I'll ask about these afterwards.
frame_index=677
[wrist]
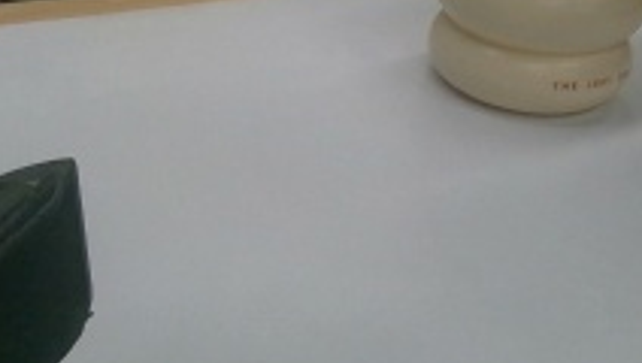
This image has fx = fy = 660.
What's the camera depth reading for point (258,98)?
Estimated at 32.0 centimeters.

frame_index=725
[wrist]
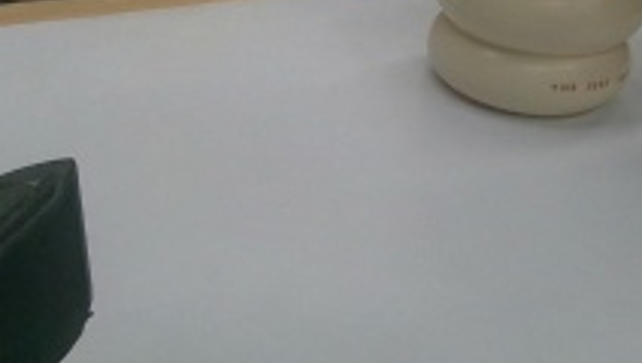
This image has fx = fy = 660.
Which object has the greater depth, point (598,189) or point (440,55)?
point (440,55)

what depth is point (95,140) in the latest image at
It's 28.5 centimeters away.

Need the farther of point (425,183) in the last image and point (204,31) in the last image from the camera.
That would be point (204,31) in the last image.

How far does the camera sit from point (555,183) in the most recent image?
Somewhere near 27.3 centimeters.

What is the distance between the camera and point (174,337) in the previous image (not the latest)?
19.8 centimeters or so.

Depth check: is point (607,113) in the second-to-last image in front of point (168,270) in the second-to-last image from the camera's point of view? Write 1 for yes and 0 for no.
0

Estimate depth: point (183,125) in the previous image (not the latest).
Its depth is about 29.6 centimeters.

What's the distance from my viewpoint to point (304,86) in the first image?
That's 33.2 centimeters.

